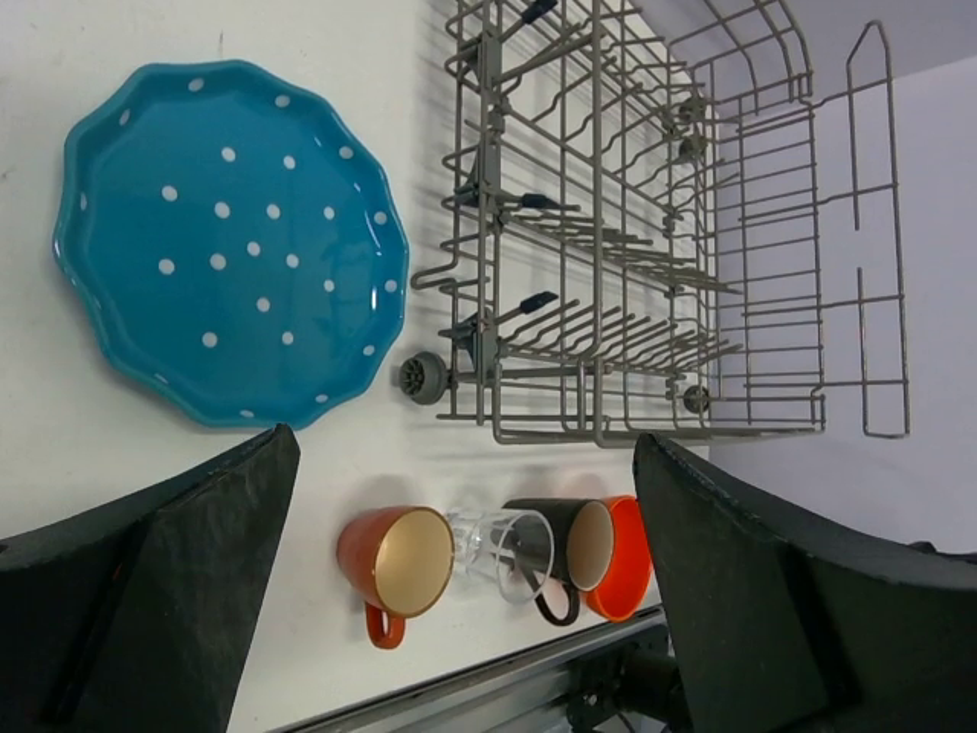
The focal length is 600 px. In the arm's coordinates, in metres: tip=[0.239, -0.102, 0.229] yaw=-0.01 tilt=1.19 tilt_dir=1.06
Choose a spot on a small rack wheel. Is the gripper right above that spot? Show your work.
Small rack wheel: pixel (425, 370)
Spot straight below the gripper: (135, 425)
Gap right in the picture ≈ 0.158 m
Gap up in the picture ≈ 0.036 m
Picture right, in the arm's axes = (cos(yaw), sin(yaw)) = (cos(-0.01), sin(-0.01)) = (1.000, -0.010)
Picture up, in the arm's axes = (-sin(yaw), cos(yaw)) = (0.010, 1.000)
Move = gap right * picture right + gap up * picture up = 0.158 * (1.000, -0.010) + 0.036 * (0.010, 1.000) = (0.158, 0.034) m
Target = tip + move = (0.239, -0.102) + (0.158, 0.034) = (0.397, -0.068) m
Length of the move = sqrt(0.158^2 + 0.034^2) = 0.162 m
Lined up (within 0.02 m)? 0.162 >= 0.02, so no
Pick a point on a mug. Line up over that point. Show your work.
Mug: pixel (394, 550)
Spot straight below the gripper: (135, 425)
Gap right in the picture ≈ 0.124 m
Gap up in the picture ≈ -0.072 m
Picture right, in the arm's axes = (cos(yaw), sin(yaw)) = (cos(-0.01), sin(-0.01)) = (1.000, -0.010)
Picture up, in the arm's axes = (-sin(yaw), cos(yaw)) = (0.010, 1.000)
Move = gap right * picture right + gap up * picture up = 0.124 * (1.000, -0.010) + (-0.072) * (0.010, 1.000) = (0.123, -0.073) m
Target = tip + move = (0.239, -0.102) + (0.123, -0.073) = (0.362, -0.175) m
Length of the move = sqrt(0.123^2 + (-0.073)^2) = 0.143 m
Already lined up (within 0.02 m)? 0.143 >= 0.02, so no
